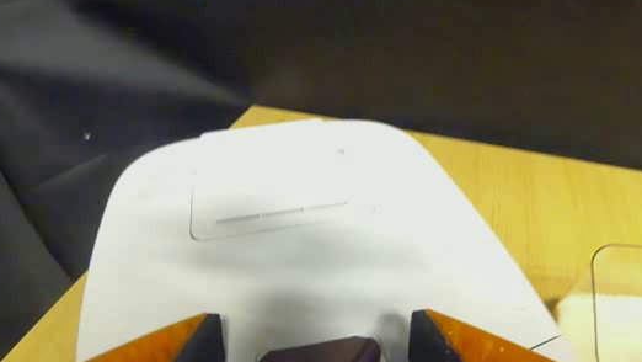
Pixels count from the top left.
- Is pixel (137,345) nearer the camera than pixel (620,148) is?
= Yes
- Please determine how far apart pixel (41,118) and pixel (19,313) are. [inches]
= 17.5
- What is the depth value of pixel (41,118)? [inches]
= 22.3
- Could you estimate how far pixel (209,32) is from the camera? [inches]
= 19.8
